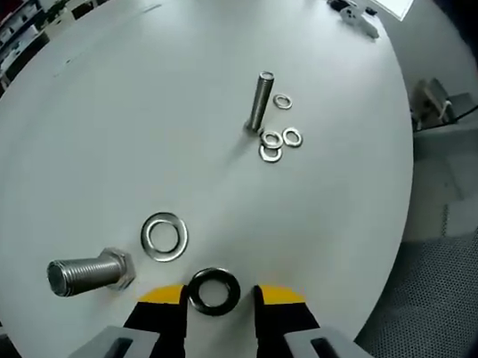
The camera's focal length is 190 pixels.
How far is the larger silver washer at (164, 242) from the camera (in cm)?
14.0
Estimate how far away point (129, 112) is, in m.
0.158
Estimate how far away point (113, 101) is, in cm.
16.3
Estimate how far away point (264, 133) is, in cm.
14.8
